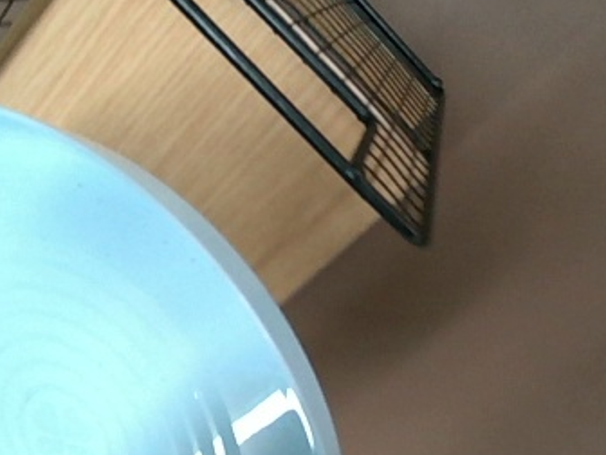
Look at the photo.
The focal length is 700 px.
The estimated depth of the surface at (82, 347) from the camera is 7.2 in.
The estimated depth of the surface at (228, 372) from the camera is 6.4 in.
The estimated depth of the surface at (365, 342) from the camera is 19.2 in.
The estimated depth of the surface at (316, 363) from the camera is 19.8 in.
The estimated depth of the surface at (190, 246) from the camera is 5.9 in.
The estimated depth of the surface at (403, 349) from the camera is 19.1 in.
